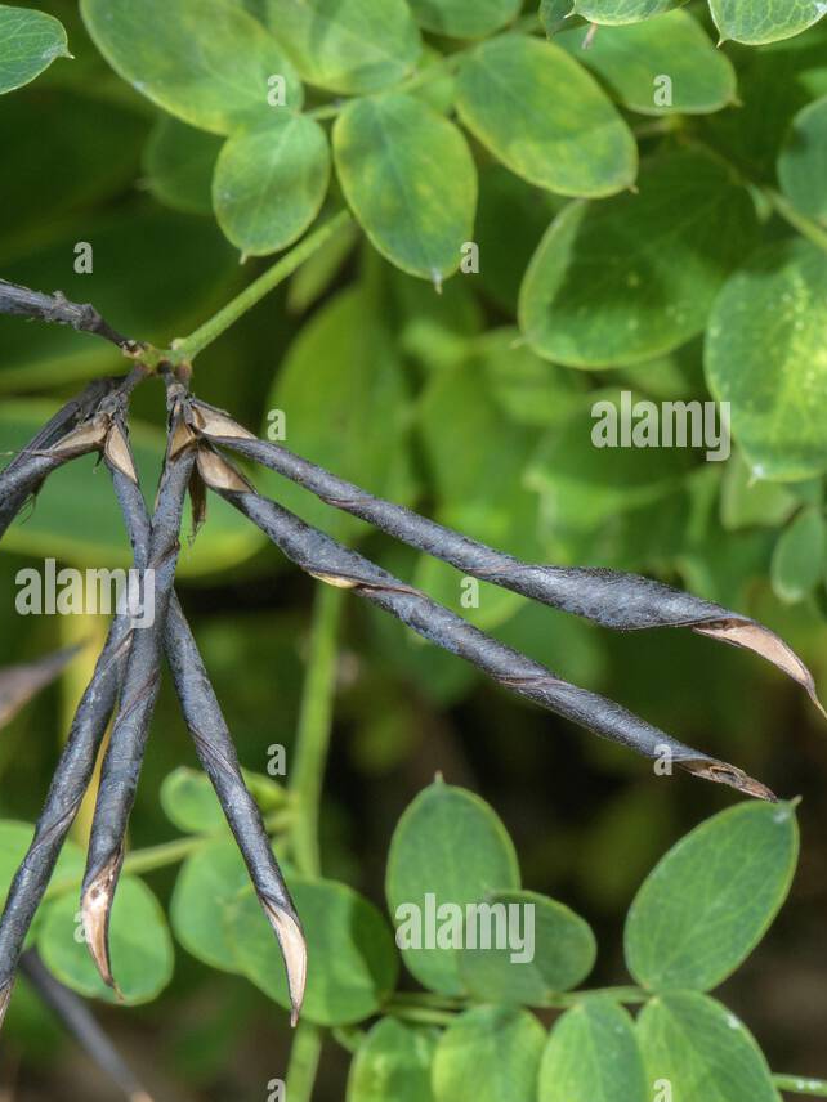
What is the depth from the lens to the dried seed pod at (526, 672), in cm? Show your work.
Opposite edges: (225, 494), (758, 798)
Physical size across the line of sight ≈ 4.7 cm
Apparent size = √((758 − 225)² + (798 − 494)²) = 614 px
Focal length ≈ 6510 px
Distance from the camera = focal length × physical size ÷ apparent size = 6510 × 4.7 ÷ 614 = 49.8 cm
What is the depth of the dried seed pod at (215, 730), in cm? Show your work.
Opposite edges: (211, 454), (294, 1016)
Physical size across the line of sight ≈ 4.4 cm
Apparent size = √((294 − 211)² + (1016 − 454)²) = 568 px
Distance from the camera = focal length × physical size ÷ apparent size = 6510 × 4.4 ÷ 568 = 50.4 cm
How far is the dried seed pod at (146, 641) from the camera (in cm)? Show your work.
Opposite edges: (181, 394), (92, 958)
Physical size across the line of sight ≈ 4.4 cm
Apparent size = √((181 − 92)² + (958 − 394)²) = 571 px
Distance from the camera = focal length × physical size ÷ apparent size = 6510 × 4.4 ÷ 571 = 50.2 cm
